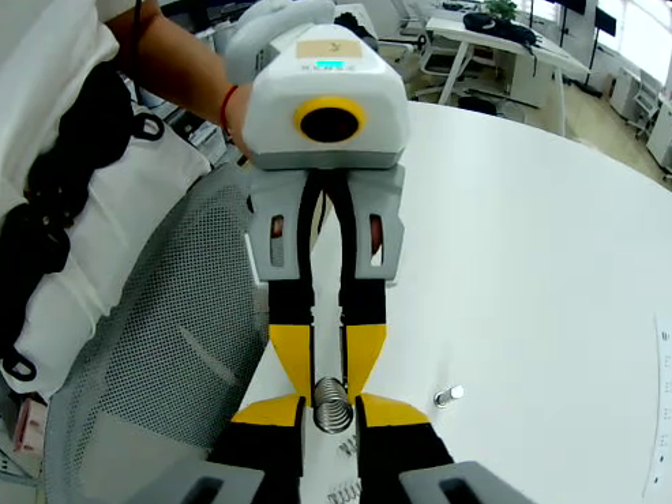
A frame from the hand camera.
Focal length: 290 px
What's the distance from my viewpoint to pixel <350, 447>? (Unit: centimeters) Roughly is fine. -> 23
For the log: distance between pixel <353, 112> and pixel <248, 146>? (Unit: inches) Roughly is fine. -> 2
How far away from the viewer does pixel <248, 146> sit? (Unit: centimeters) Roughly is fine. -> 12
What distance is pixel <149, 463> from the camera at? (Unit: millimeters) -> 193
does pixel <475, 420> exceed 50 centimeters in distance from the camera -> No
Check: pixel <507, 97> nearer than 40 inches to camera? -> No
